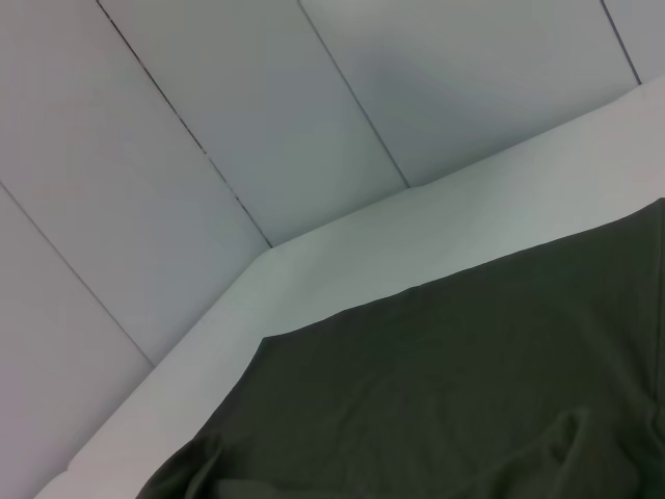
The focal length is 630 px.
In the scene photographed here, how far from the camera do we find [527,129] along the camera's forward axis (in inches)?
38.80

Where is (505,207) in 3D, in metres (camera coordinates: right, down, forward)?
(0.212, -0.056, 0.801)

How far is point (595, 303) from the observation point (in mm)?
514

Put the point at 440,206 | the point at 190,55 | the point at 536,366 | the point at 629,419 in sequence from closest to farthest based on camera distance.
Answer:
1. the point at 629,419
2. the point at 536,366
3. the point at 440,206
4. the point at 190,55

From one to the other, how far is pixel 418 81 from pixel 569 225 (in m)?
0.45

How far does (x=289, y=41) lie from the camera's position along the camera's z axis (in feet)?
3.55

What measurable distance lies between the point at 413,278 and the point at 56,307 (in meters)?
0.59

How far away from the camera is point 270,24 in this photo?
1.08m

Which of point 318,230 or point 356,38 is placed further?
point 318,230

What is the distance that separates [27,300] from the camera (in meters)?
0.98

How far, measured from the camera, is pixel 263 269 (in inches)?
49.09

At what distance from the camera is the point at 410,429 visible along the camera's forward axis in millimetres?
510

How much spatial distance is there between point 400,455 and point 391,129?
2.309ft

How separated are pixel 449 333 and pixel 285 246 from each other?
73.5cm

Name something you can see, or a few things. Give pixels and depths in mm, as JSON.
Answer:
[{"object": "bare pale wall", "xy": [209, 115], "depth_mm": 1245}]

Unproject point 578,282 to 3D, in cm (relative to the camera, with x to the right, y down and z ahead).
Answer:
(21.0, 2.7, 55.5)

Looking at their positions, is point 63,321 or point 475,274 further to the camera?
point 63,321

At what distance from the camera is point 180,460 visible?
70.2 cm
